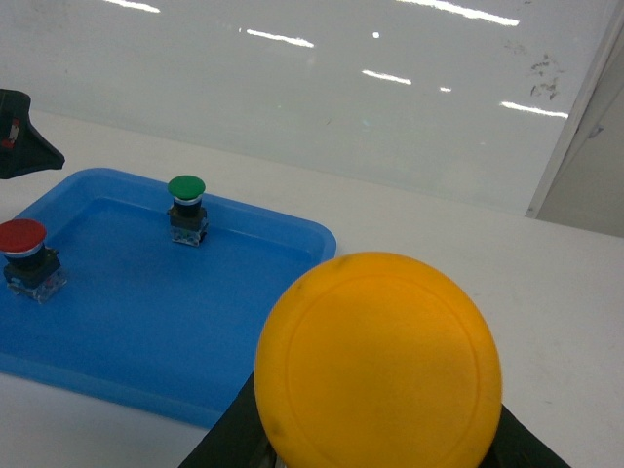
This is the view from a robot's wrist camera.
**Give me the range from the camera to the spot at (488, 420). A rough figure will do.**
6 centimetres.

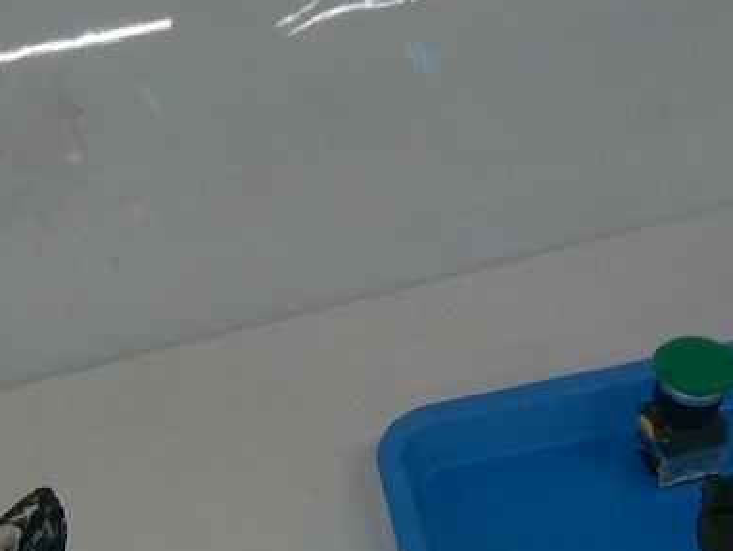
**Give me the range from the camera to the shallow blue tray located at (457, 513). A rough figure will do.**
40 centimetres.

